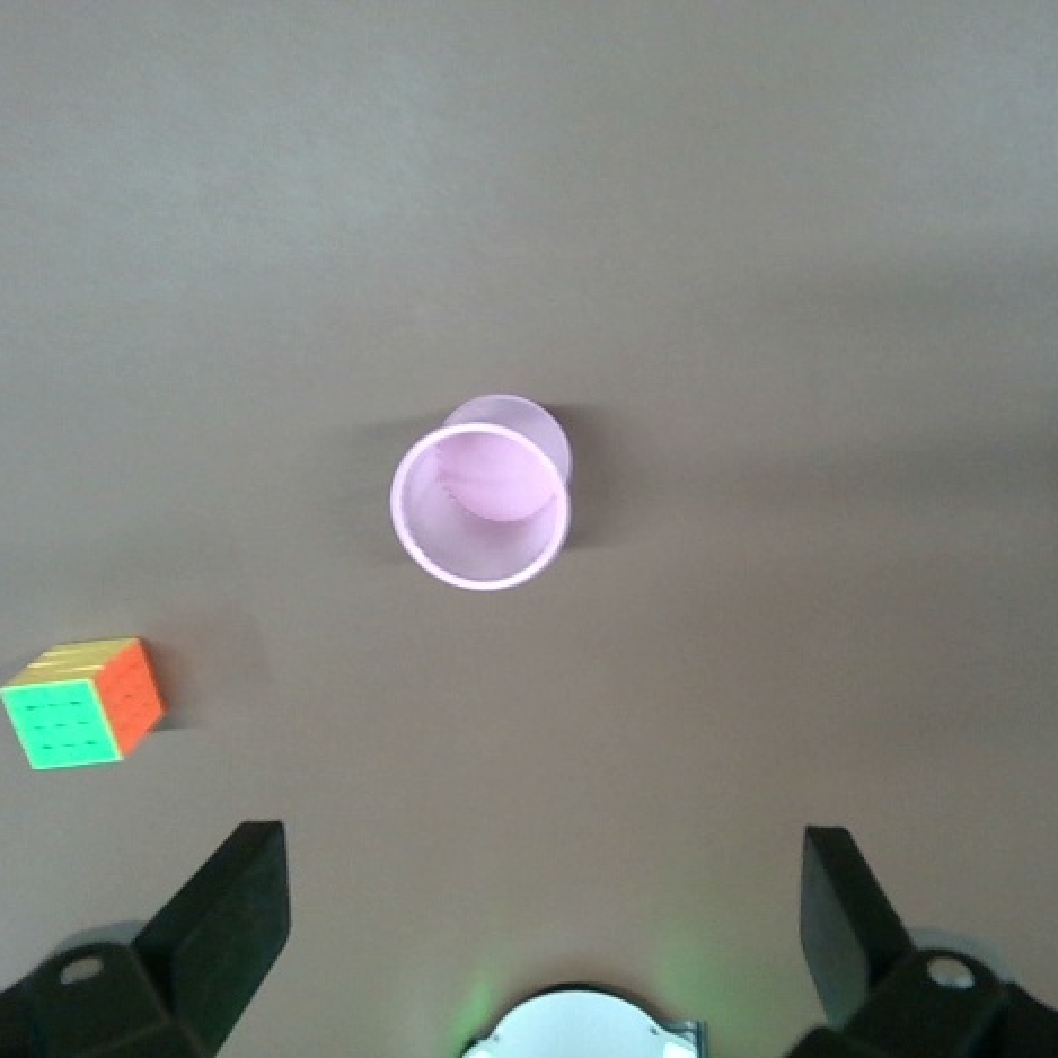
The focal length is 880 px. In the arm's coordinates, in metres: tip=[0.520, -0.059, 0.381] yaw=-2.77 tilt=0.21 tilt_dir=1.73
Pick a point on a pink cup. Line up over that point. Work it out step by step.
Pink cup: pixel (481, 486)
Spot straight below the gripper: (609, 468)
Gap right in the image ≈ -0.078 m
Gap up in the image ≈ -0.008 m
Image right, in the arm's axes = (cos(yaw), sin(yaw)) = (cos(-2.77), sin(-2.77)) = (-0.932, -0.363)
Image up, in the arm's axes = (-sin(yaw), cos(yaw)) = (0.363, -0.932)
Move = gap right × image right + gap up × image up = -0.078 × (-0.932, -0.363) + (-0.008) × (0.363, -0.932) = (0.070, 0.036) m
Target = tip + move = (0.520, -0.059) + (0.070, 0.036) = (0.590, -0.023) m
Length of the move = √(0.070² + 0.036²) = 0.079 m
Lined up before moving (within 0.02 m)? 0.079 ≥ 0.02, so no
